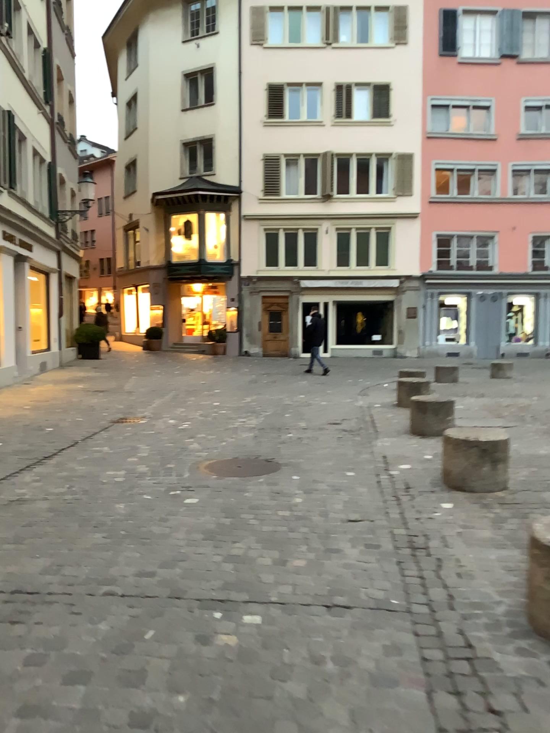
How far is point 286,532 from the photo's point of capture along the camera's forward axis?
12.1 ft

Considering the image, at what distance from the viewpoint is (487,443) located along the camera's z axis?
15.4 feet

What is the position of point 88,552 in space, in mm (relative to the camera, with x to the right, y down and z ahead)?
(-1024, 1075, 3348)

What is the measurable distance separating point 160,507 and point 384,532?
153cm

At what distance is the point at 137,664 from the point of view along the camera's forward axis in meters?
2.26

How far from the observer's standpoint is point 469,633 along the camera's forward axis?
253 cm

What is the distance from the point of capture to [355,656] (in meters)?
2.36

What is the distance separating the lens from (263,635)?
2.49 meters

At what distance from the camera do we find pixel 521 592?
286 centimetres

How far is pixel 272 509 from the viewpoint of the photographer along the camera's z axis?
13.6 ft

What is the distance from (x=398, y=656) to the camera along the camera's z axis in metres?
2.36

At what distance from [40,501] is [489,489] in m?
3.30

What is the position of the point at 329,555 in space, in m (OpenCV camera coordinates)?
(0.31, 1.09, 3.35)

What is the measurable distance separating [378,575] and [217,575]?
82 cm

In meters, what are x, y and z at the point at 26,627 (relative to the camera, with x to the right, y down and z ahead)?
(-1.04, 1.13, 2.53)
